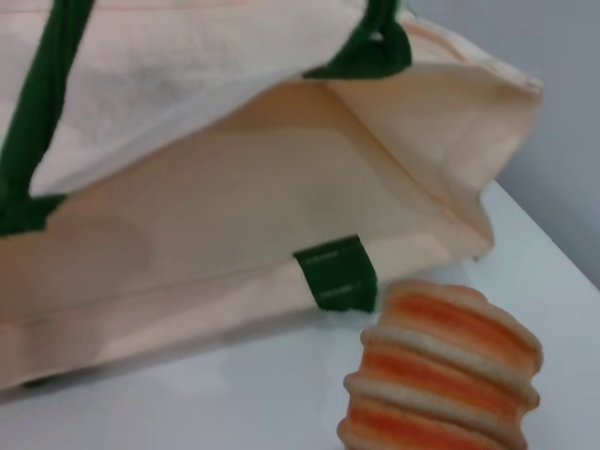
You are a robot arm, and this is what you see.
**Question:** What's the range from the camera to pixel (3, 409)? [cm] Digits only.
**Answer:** 25.5

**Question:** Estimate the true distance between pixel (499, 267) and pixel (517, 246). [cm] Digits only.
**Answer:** 2.5

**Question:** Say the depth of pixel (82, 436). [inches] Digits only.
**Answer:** 10.1

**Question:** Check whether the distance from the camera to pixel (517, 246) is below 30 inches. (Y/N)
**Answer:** Y

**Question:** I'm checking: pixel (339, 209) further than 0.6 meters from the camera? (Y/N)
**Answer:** N

